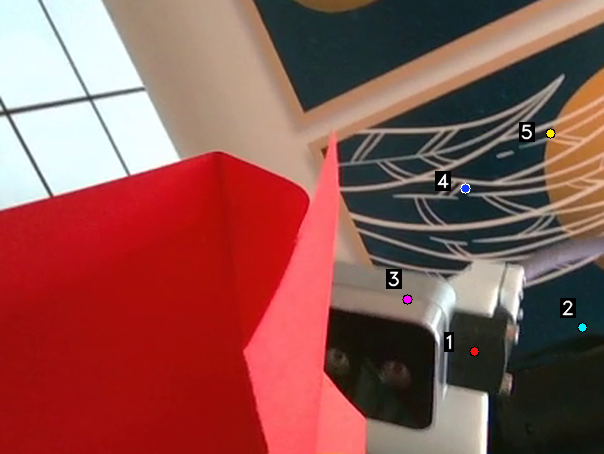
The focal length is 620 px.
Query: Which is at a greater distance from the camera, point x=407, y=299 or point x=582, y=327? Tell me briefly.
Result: Point x=582, y=327 is more distant.
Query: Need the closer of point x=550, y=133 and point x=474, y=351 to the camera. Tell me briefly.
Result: Point x=474, y=351 is in front.
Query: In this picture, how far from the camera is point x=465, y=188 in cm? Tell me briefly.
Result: Approximately 64.2 cm.
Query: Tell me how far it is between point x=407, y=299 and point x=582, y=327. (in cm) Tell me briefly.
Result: Looks like 55.2 cm.
